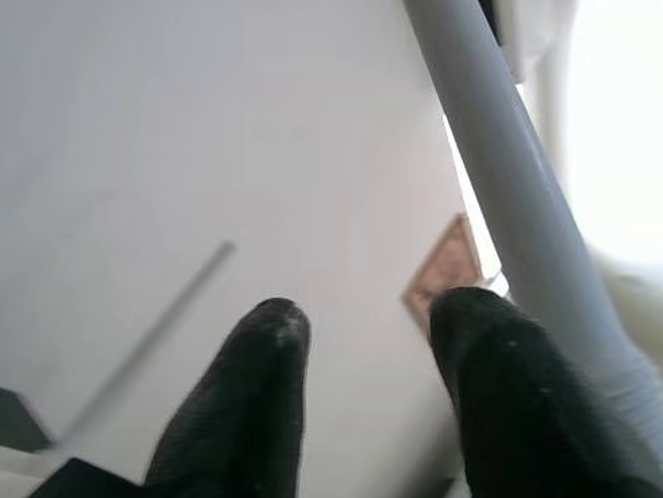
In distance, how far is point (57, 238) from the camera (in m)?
0.802

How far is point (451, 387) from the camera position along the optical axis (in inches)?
3.43

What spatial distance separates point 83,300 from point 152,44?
397mm

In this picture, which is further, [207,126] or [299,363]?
[207,126]

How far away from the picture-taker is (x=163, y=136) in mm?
831

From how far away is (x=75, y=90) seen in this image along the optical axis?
77.7 centimetres

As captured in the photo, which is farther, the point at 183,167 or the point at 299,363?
the point at 183,167

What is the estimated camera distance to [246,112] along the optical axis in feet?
2.910

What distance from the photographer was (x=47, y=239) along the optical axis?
797 millimetres

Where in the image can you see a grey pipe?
(505,180)

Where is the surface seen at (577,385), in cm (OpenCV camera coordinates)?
(3.0, 1.7, 6.6)

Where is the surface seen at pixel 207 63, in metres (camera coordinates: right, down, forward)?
(-0.190, -0.283, 0.831)

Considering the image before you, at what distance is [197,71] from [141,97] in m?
0.093

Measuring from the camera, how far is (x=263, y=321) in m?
0.088

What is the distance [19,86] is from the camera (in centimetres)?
76.1

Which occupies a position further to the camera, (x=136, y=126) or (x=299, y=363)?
(x=136, y=126)

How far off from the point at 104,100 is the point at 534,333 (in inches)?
32.68

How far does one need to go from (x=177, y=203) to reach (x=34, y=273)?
9.10 inches
